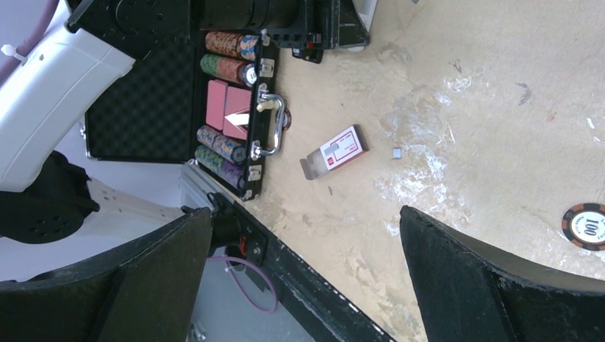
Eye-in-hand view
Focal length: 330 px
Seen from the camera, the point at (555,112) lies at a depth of 0.281 m.
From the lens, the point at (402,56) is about 0.382 m away.
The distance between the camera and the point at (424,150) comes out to 0.375 m.
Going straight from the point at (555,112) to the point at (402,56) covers 0.166 m.
